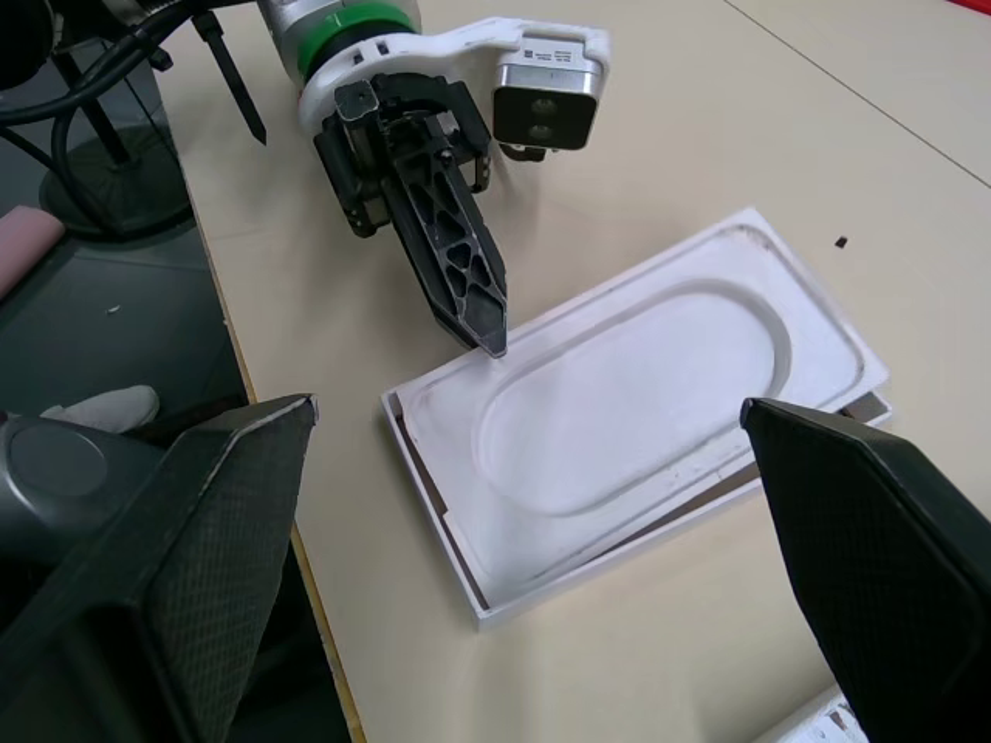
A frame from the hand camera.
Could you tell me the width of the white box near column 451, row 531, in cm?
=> Around 9.6 cm across.
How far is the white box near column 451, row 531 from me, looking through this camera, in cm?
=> Its depth is about 22.5 cm.
